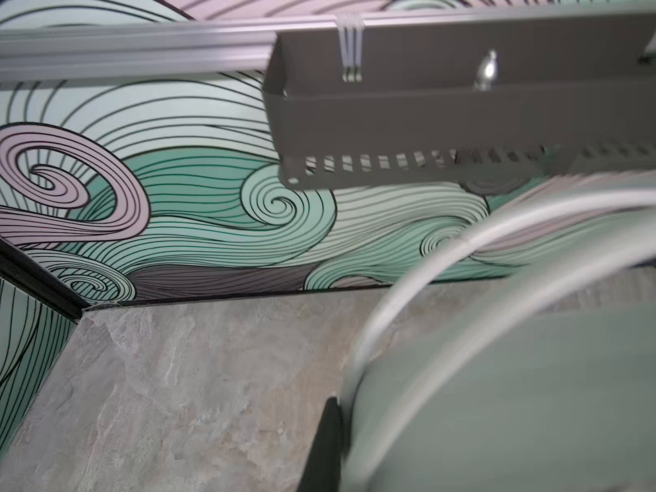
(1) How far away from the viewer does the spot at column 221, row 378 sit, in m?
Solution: 0.453 meters
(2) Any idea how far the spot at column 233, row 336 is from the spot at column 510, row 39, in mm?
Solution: 524 millimeters
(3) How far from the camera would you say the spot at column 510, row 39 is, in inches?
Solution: 9.2 inches
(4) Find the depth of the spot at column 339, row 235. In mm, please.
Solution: 471 millimeters
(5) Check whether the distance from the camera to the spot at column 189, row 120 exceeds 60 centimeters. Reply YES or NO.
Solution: NO
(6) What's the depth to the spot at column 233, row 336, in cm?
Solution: 49.6 centimeters
